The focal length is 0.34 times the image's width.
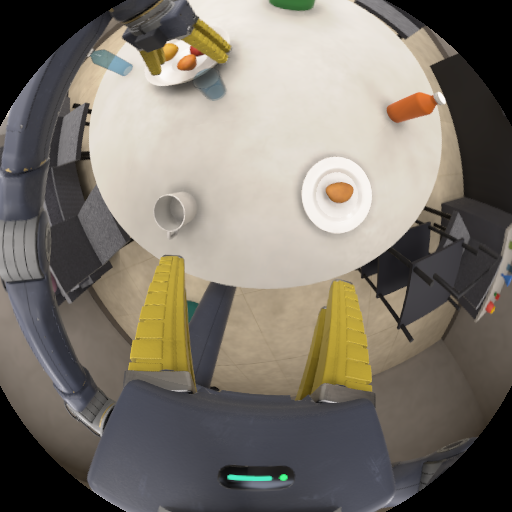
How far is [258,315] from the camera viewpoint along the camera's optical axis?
1630 mm

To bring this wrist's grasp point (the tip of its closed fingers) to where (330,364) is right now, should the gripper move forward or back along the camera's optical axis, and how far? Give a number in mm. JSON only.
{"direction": "back", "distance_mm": 85}

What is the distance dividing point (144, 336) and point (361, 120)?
24.26 inches

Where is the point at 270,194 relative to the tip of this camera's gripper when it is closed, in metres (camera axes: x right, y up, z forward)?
(0.039, 0.197, 0.306)

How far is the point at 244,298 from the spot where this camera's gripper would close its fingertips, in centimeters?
145.5

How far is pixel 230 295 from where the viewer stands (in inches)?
31.92

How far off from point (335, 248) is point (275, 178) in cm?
27.9

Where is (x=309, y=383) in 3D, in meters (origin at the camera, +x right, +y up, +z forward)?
(0.030, -0.072, 0.076)

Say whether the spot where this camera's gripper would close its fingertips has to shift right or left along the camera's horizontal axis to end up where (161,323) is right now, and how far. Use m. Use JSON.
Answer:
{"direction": "left", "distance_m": 0.043}

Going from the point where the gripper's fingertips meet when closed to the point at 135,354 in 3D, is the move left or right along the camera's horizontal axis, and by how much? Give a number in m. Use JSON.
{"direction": "left", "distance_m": 0.046}

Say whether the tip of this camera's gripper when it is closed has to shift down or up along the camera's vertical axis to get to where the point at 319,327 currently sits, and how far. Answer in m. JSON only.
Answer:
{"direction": "down", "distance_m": 0.027}

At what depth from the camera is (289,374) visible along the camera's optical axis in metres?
2.156

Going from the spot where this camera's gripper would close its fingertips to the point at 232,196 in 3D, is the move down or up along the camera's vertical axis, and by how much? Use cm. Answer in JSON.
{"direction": "up", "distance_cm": 19.4}

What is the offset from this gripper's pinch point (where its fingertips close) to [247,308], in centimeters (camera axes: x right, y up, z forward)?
(-8.2, -47.3, 145.6)

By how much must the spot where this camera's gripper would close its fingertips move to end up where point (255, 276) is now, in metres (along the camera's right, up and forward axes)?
(-0.002, -0.038, 0.419)

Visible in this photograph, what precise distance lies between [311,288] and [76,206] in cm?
235.7

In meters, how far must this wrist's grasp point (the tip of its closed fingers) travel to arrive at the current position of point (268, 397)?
0.101

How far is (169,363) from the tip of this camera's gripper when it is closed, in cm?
10.1

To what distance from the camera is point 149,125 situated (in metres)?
0.364

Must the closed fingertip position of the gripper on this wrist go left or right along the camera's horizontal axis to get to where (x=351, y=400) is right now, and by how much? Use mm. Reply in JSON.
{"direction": "right", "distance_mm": 34}
